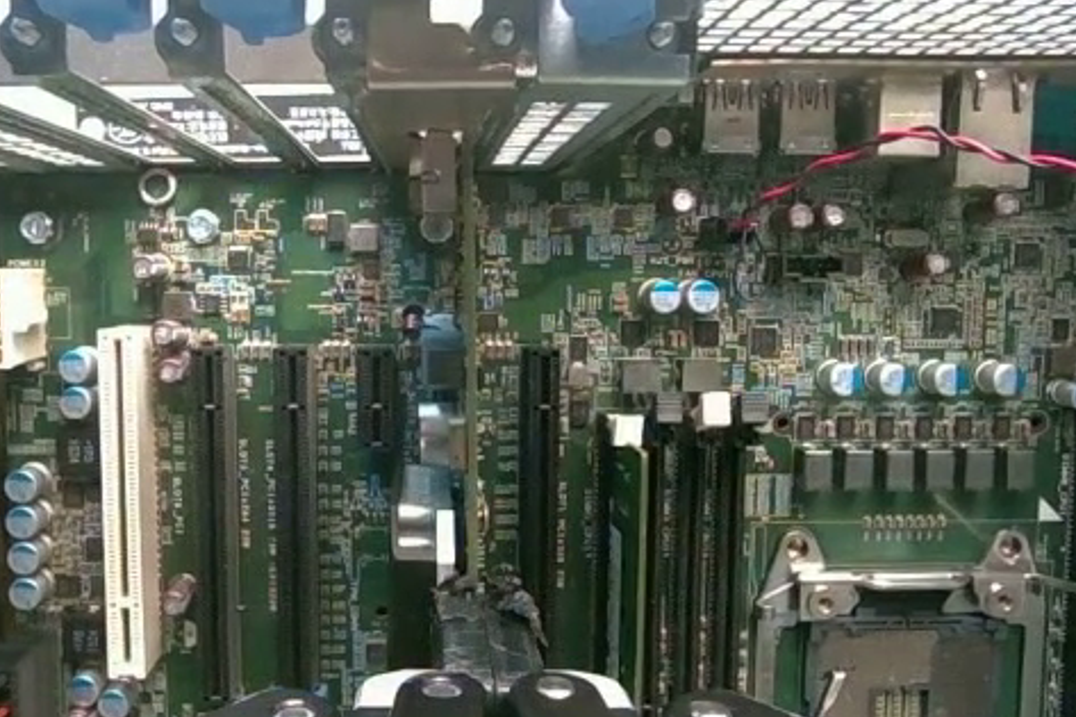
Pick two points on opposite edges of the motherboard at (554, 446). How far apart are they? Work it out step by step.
Physical size ≈ 27.4 cm
Edges: (9, 423), (1075, 469)
Apparent size = √((1075 − 9)² + (469 − 423)²) = 1067 px
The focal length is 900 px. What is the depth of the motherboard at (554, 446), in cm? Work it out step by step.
Distance = focal length × physical size ÷ apparent size = 900 × 27.4 ÷ 1067 = 23.1 cm
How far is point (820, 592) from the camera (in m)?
0.225
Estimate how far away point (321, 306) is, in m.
0.225
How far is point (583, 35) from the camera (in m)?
0.111
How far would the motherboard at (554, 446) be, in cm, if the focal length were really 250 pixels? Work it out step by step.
Distance = focal length × physical size ÷ apparent size = 250 × 27.4 ÷ 1067 = 6.4 cm
